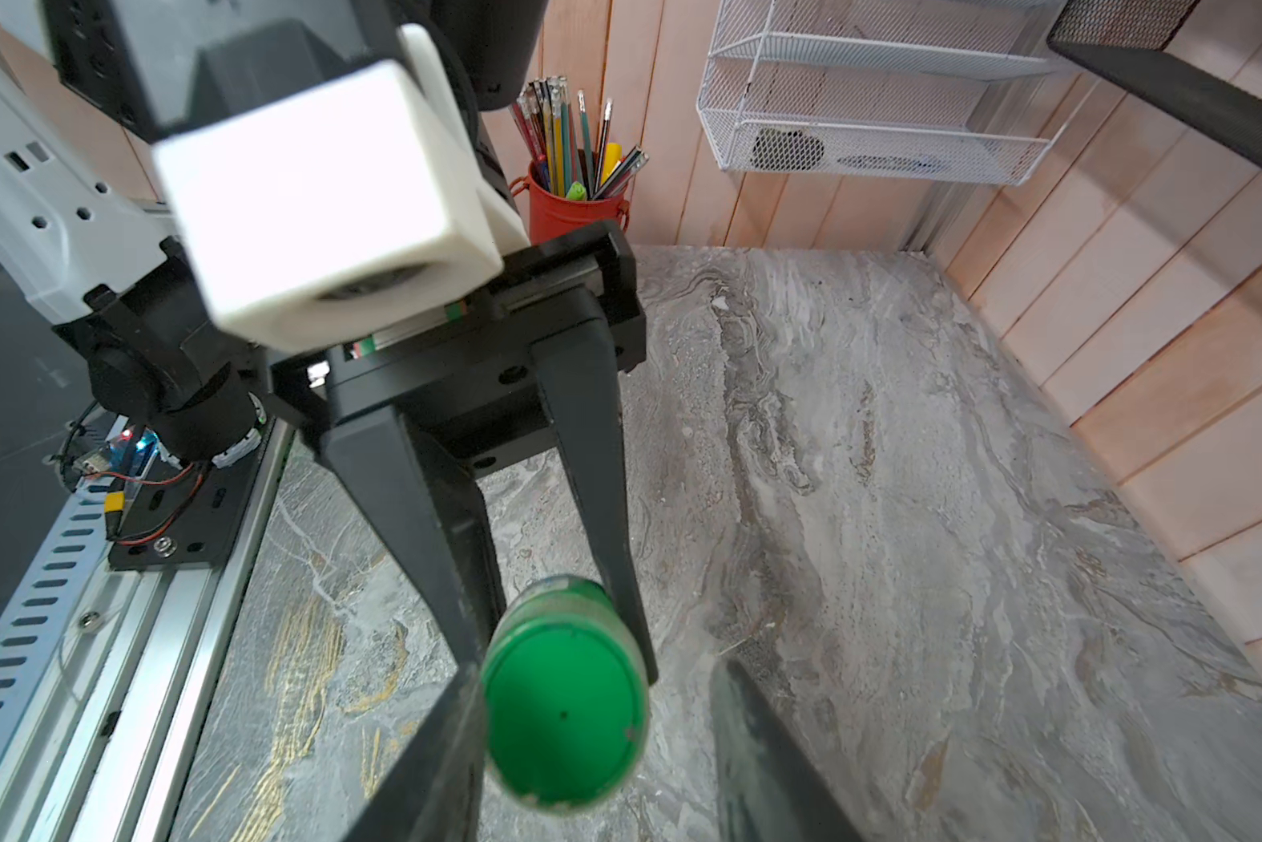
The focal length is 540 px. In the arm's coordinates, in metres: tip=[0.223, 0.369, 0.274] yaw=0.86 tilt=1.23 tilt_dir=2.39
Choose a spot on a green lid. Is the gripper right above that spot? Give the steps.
Green lid: pixel (563, 718)
Spot straight below the gripper: (609, 695)
Gap right in the picture ≈ -0.008 m
Gap up in the picture ≈ -0.003 m
Picture right, in the arm's axes = (cos(yaw), sin(yaw)) = (cos(0.86), sin(0.86)) = (0.652, 0.758)
Picture up, in the arm's axes = (-sin(yaw), cos(yaw)) = (-0.758, 0.652)
Move = gap right · picture right + gap up · picture up = -0.008 · (0.652, 0.758) + (-0.003) · (-0.758, 0.652) = (-0.003, -0.008) m
Target = tip + move = (0.223, 0.369) + (-0.003, -0.008) = (0.220, 0.361) m
Length of the move = √((-0.003)² + (-0.008)²) = 0.009 m
Lined up (within 0.02 m)? 0.009 < 0.02, so yes
